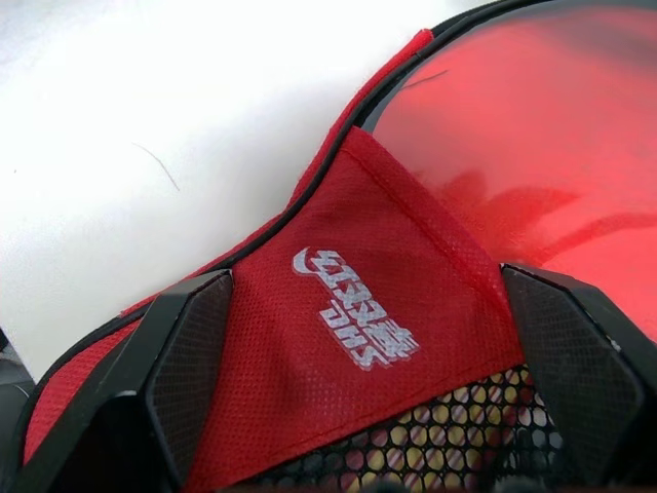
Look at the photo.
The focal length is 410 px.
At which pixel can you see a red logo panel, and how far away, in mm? (358, 309), 99 mm
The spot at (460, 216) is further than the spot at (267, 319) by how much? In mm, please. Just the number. 30
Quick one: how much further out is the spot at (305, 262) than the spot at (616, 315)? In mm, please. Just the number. 35
